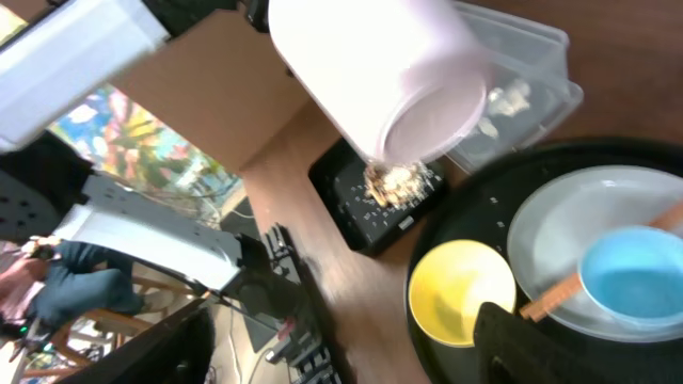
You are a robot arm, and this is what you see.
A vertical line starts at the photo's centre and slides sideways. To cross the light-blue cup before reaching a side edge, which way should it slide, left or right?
right
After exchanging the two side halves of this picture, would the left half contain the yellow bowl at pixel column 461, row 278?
yes
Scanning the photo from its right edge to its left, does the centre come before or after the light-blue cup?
after
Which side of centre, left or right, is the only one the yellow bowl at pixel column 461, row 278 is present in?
right
